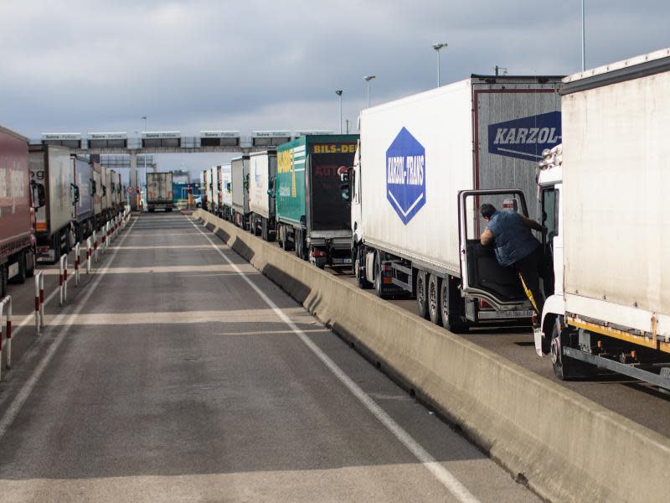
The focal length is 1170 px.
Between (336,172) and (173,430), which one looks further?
(336,172)

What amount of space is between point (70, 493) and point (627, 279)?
18.5ft

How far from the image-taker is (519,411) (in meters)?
9.65

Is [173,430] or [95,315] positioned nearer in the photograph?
[173,430]

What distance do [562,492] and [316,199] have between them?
24.8 m

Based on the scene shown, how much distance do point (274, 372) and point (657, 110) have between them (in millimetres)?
6563

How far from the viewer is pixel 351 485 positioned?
357 inches

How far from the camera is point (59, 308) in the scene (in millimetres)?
24354

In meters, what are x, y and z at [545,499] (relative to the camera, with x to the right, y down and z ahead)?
(1.53, 1.80, 8.46)

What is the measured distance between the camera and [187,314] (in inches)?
897

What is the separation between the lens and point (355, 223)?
91.8 ft

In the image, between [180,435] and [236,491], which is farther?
[180,435]

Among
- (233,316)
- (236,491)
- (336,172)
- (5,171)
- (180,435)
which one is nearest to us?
(236,491)

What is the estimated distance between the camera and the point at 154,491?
8998 millimetres

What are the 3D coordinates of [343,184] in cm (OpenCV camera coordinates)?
(22, -166, 2916)

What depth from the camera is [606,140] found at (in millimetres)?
11760

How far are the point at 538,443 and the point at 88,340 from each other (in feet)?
37.2

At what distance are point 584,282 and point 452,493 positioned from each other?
445 centimetres

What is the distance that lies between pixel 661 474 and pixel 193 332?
1366 centimetres

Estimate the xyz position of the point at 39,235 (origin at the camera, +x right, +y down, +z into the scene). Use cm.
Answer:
(-967, -51, 3851)

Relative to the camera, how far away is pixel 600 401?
12.9 metres

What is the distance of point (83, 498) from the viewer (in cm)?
884

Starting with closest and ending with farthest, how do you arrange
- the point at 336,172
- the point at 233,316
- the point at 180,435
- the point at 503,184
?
the point at 180,435, the point at 503,184, the point at 233,316, the point at 336,172
